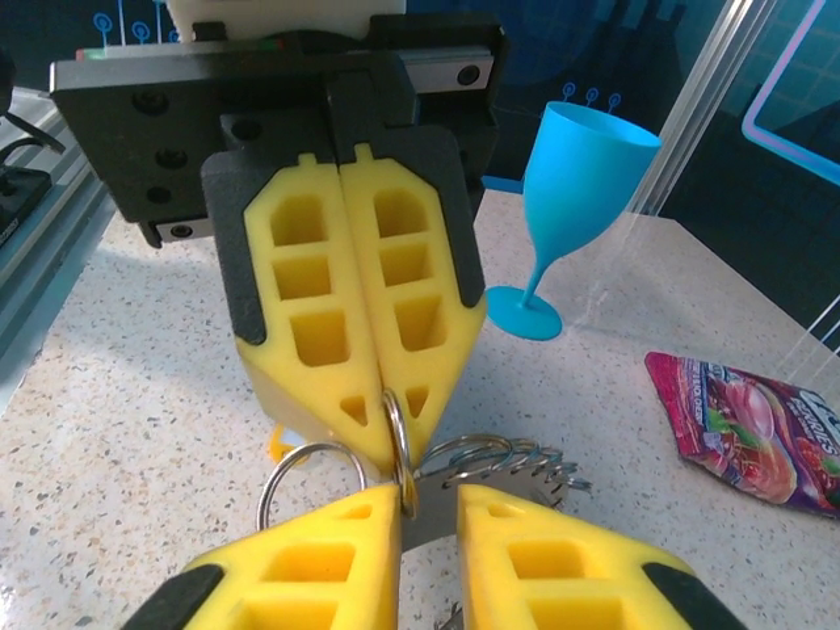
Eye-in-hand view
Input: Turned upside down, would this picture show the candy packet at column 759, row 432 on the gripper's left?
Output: Yes
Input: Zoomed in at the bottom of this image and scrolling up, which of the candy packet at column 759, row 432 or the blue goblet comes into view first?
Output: The candy packet
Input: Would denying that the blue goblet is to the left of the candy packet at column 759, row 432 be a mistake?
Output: Yes
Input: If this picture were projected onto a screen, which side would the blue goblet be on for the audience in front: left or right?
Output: Right
